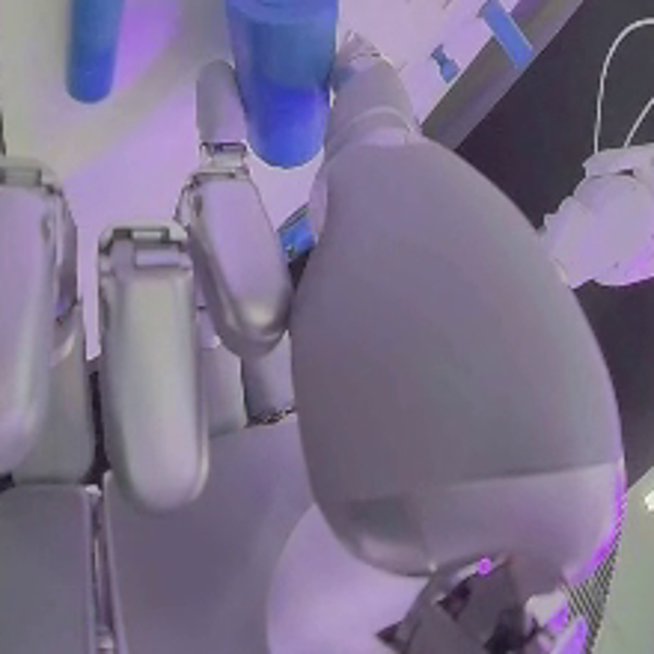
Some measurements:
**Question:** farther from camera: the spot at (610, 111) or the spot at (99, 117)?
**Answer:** the spot at (610, 111)

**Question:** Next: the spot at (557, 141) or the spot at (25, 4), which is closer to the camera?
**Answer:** the spot at (25, 4)

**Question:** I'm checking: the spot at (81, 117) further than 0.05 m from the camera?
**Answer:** yes

